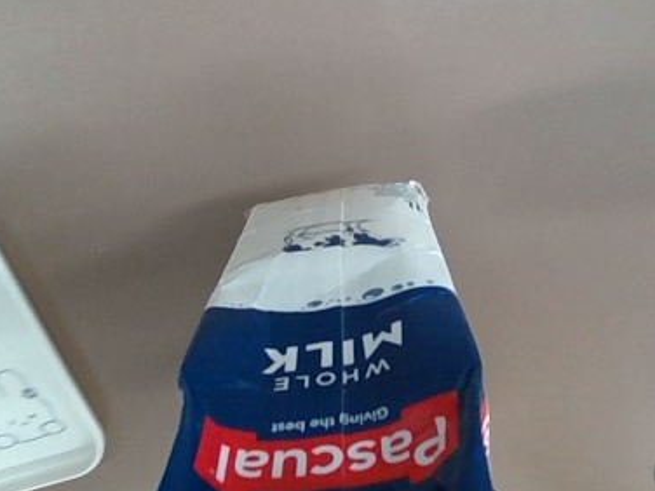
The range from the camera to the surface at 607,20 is 40.5 cm.
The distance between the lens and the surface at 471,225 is 45.6 cm.
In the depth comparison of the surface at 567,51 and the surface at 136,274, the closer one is the surface at 567,51.
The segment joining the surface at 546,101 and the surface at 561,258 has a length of 11.0 cm.
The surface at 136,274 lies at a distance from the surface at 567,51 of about 32.2 cm.
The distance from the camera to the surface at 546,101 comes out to 42.4 cm.
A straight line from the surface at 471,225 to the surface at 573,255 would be 7.7 cm long.
